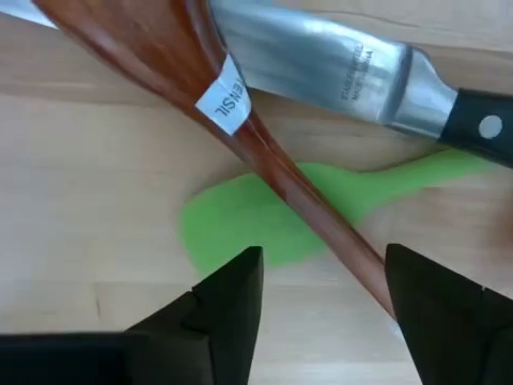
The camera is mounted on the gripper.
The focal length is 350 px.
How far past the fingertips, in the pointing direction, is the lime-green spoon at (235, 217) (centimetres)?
1.2 centimetres

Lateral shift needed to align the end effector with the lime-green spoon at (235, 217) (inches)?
Left by 1.1 inches

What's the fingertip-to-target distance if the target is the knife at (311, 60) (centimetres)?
5.8 centimetres

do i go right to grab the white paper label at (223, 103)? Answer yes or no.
No

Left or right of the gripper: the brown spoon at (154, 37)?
Left

